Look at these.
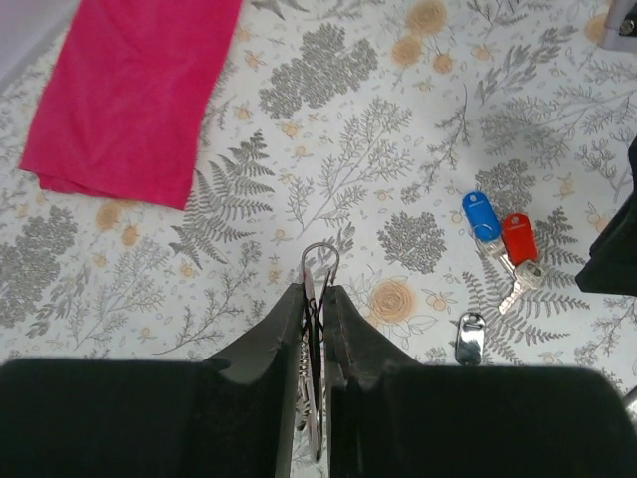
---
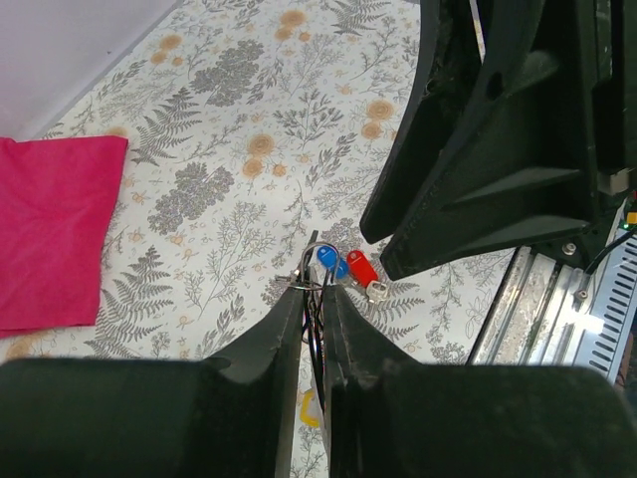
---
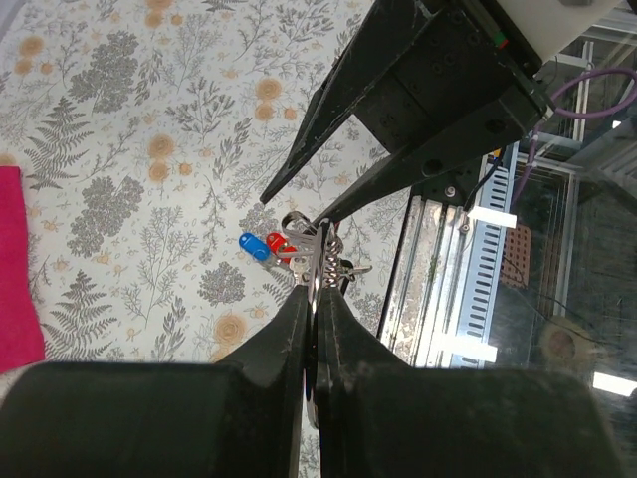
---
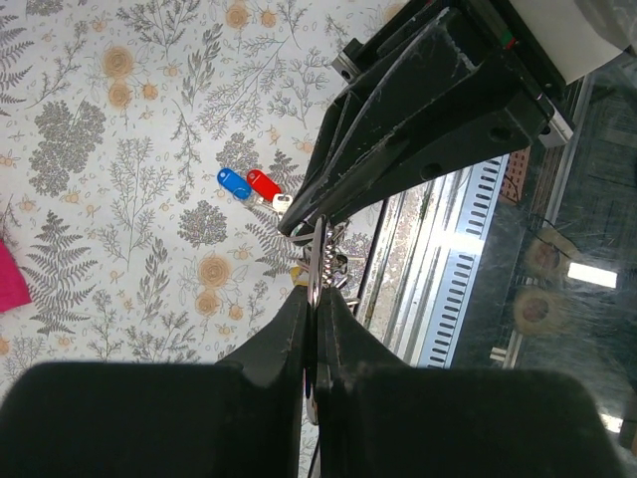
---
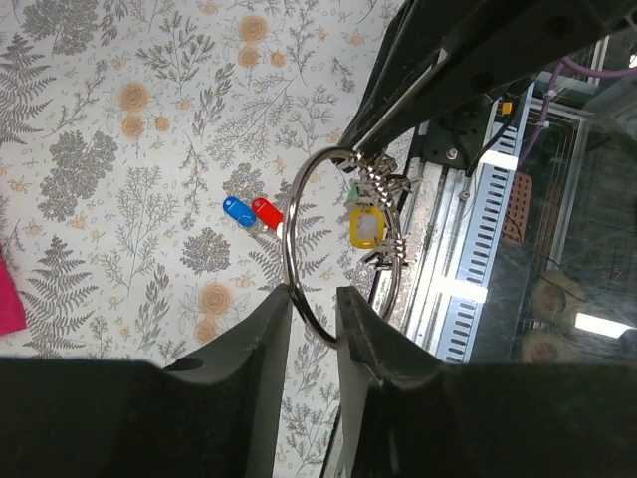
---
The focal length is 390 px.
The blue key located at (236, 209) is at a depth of 47.9 centimeters.
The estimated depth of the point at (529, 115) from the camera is 49.9 centimeters.
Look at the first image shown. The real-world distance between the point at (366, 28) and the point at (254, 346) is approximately 40.7 centimeters.
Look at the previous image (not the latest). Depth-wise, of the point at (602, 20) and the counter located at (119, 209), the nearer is the point at (602, 20).
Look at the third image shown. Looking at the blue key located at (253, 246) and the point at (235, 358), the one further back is the blue key located at (253, 246).
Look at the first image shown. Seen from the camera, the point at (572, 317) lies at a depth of 32.7 centimeters.
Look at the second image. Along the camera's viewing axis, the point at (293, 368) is 11.1 centimeters out.
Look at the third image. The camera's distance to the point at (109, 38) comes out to 62.6 centimeters.
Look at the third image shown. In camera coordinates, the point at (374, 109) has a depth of 21.4 centimeters.
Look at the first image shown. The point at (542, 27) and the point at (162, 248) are 43.9 centimeters apart.
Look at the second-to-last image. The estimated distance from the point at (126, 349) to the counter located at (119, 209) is 17.7 centimeters.
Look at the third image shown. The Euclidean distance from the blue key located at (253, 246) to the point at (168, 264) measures 11.9 centimeters.
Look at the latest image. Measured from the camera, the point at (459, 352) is 46.5 centimeters away.
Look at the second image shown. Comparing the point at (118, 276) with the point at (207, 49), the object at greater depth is the point at (207, 49).
